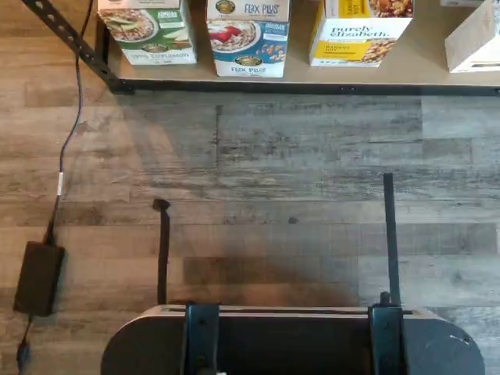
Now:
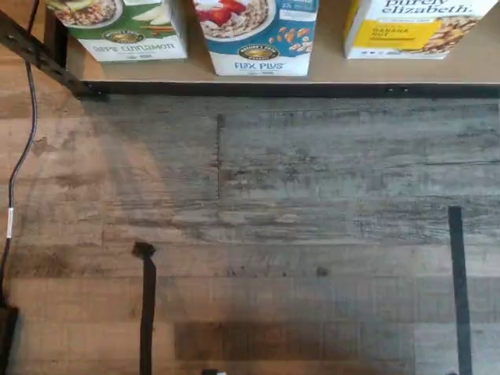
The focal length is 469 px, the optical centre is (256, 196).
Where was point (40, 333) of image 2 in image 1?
[82, 267]
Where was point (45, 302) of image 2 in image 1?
[86, 244]
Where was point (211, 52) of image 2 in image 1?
[215, 60]
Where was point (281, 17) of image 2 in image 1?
[264, 38]
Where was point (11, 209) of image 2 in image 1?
[61, 173]
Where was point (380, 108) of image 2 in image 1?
[335, 102]
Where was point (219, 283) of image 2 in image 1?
[217, 229]
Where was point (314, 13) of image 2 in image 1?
[286, 36]
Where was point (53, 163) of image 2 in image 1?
[92, 140]
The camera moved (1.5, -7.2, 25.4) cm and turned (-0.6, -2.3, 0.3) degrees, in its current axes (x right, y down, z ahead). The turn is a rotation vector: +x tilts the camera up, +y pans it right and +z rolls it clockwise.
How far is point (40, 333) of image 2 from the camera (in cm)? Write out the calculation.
In image 1: (82, 267)
Lens distortion: small
Without the rotation = (82, 267) rotated by (0.6, 2.3, -0.3) degrees = (104, 262)
Shift in y = 262 - 333 = -71 px
Pixels from centre = 262 - 196 = 66 px
Depth = (focal length * move down - pixels from centre * move ahead) / shift = (469 * (-7.2) - 66 * 25.4) / (-71) = (-3376.8 - 1676.4) / (-71) = -5053.2 / (-71) = 71.2 cm
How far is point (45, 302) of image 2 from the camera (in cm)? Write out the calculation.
In image 1: (86, 244)
Lens distortion: small
Without the rotation = (86, 244) rotated by (0.6, 2.3, -0.3) degrees = (107, 239)
Shift in y = 239 - 302 = -63 px
Pixels from centre = 239 - 196 = 43 px
Depth = (focal length * move down - pixels from centre * move ahead) / shift = (469 * (-7.2) - 43 * 25.4) / (-63) = (-3376.8 - 1092.2) / (-63) = -4469 / (-63) = 70.9 cm
